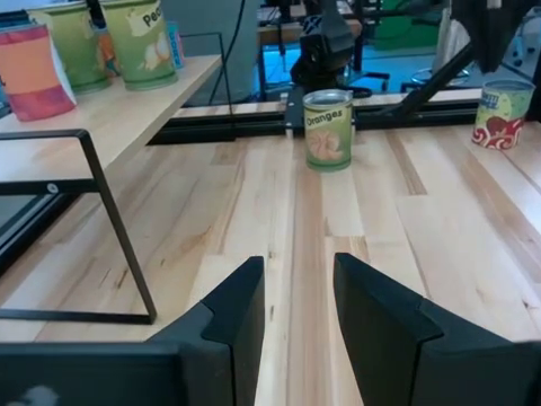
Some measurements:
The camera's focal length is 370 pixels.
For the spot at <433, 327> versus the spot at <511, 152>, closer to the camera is the spot at <433, 327>.
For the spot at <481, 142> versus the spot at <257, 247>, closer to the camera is the spot at <257, 247>.
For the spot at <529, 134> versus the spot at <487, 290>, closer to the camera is the spot at <487, 290>.
